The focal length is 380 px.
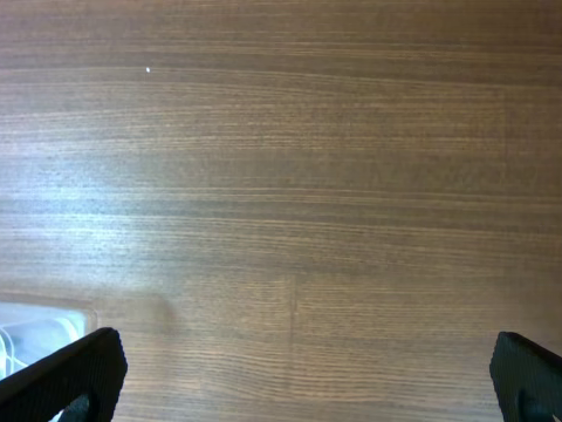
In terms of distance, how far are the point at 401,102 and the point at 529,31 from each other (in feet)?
0.388

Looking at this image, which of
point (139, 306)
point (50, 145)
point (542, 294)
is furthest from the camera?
point (50, 145)

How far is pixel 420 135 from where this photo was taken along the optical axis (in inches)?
11.83

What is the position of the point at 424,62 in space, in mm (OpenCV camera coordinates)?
(118, -122, 303)

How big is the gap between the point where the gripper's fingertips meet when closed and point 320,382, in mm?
235

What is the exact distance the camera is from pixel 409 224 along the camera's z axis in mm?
299

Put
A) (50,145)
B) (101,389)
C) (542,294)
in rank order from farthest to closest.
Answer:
(50,145) → (542,294) → (101,389)

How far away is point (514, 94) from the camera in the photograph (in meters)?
0.290

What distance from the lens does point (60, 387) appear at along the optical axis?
75mm

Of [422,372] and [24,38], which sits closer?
[422,372]

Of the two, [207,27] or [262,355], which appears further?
[207,27]

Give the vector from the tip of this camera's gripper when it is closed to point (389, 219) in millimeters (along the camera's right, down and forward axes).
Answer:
(81, -27, 207)

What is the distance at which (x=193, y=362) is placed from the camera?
1.057 feet

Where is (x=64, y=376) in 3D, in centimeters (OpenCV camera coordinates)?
(-4.1, 3.2, 7.6)

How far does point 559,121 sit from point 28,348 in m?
0.483

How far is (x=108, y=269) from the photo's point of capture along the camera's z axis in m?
0.339

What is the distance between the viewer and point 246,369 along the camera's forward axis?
0.315m

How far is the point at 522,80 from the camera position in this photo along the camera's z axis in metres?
0.289

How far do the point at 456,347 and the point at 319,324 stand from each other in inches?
4.29

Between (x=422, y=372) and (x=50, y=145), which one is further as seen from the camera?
(x=50, y=145)

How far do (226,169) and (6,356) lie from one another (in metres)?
0.254

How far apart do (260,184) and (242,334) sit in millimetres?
125

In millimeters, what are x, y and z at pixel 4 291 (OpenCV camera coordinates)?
(-245, 71, 354)

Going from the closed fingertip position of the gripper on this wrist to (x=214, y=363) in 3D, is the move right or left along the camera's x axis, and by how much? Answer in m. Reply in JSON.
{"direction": "left", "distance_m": 0.061}

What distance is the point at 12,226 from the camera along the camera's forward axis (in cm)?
35.7

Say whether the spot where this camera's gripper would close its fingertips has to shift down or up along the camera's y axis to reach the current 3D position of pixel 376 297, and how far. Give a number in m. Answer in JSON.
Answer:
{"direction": "down", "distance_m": 0.035}

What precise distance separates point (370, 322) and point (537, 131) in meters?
0.202
